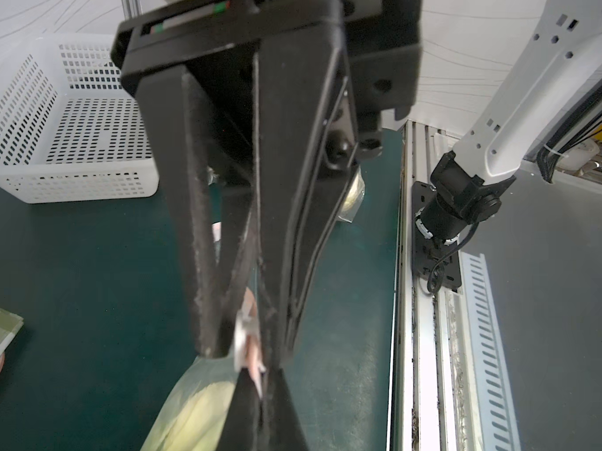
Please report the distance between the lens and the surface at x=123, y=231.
In camera coordinates, the surface at x=123, y=231 has a depth of 40.4 cm.

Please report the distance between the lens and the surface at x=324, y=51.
In camera coordinates, the surface at x=324, y=51 has a depth of 7.3 cm.

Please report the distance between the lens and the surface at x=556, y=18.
In camera coordinates, the surface at x=556, y=18 has a depth of 29.8 cm.

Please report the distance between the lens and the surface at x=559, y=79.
In camera coordinates, the surface at x=559, y=79 has a depth of 31.1 cm.

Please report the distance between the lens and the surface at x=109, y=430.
In camera coordinates, the surface at x=109, y=430 has a depth of 28.6 cm.

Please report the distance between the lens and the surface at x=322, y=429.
In camera coordinates, the surface at x=322, y=429 has a depth of 34.1 cm.

